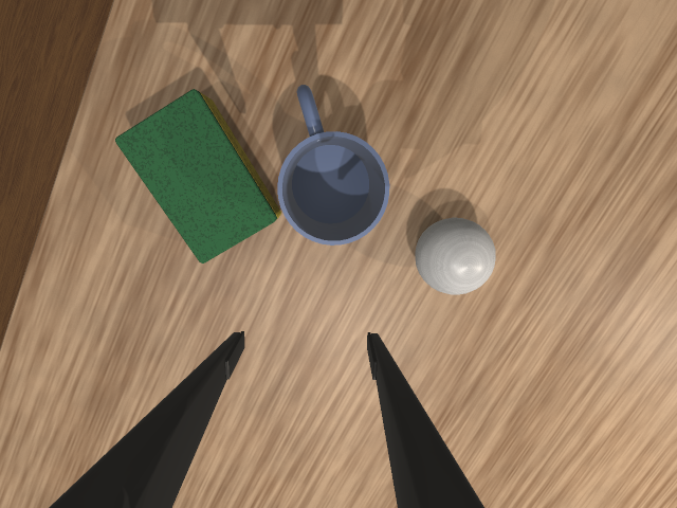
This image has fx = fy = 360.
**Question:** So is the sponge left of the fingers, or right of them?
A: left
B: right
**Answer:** A

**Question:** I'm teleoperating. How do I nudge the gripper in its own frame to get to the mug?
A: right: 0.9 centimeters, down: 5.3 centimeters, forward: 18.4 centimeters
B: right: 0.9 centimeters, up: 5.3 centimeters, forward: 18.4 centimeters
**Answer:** B

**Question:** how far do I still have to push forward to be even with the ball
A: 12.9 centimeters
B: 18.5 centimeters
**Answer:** A

